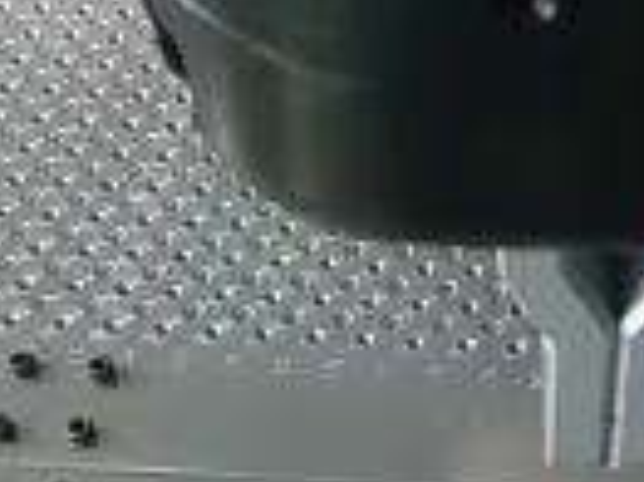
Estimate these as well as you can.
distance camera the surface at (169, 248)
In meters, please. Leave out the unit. 0.629
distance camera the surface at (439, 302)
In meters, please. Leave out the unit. 0.596
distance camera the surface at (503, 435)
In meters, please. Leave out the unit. 0.546
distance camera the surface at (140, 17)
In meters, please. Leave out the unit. 0.743
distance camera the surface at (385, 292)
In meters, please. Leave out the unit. 0.603
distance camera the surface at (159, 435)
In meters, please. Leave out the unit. 0.559
